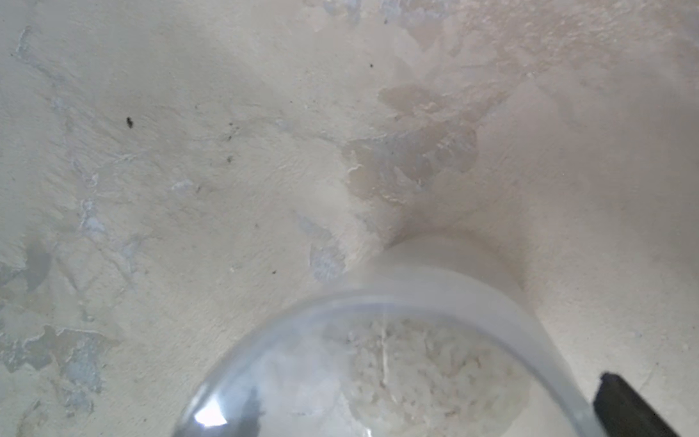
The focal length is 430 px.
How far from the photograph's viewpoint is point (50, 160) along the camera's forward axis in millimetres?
232

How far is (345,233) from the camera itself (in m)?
0.190

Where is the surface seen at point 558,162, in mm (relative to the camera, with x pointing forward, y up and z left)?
(161, 21, -85)

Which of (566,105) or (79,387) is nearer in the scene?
(566,105)

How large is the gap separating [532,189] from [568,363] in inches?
2.55

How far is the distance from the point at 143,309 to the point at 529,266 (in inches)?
6.73

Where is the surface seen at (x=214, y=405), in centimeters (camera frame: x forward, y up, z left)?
(9.1, -3.2, 2.4)

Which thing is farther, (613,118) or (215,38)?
(215,38)

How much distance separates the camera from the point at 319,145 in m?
0.192

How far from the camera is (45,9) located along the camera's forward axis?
0.231 m

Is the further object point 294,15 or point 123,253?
point 123,253

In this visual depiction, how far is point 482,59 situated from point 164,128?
147mm

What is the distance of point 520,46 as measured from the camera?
163 mm

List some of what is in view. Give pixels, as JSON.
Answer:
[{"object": "moldy rice", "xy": [438, 394]}]

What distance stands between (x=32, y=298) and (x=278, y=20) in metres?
0.166

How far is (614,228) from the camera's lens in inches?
6.15

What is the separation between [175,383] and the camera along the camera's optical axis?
216 millimetres

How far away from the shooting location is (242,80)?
201 mm
